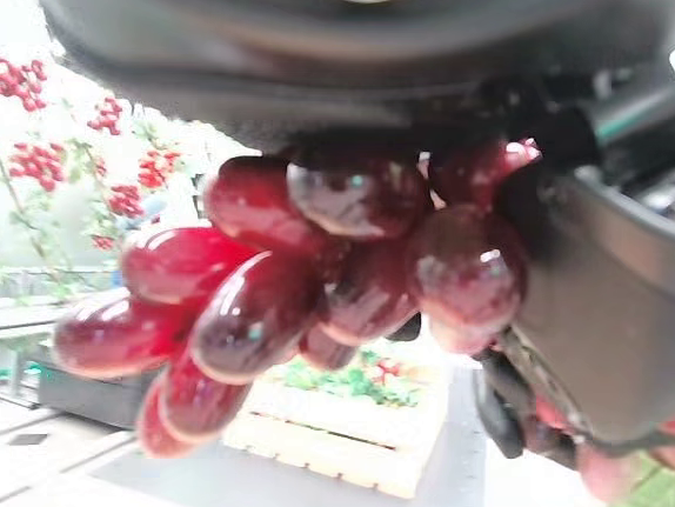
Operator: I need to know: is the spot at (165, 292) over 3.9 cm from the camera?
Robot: yes
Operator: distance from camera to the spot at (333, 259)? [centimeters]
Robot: About 7.9 cm.
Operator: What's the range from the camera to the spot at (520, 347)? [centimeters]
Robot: Approximately 8.9 cm.
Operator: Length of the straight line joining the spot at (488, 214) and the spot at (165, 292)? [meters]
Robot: About 0.069 m apart.
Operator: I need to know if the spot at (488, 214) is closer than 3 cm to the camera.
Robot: no
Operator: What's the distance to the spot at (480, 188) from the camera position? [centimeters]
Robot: 7.0 cm.
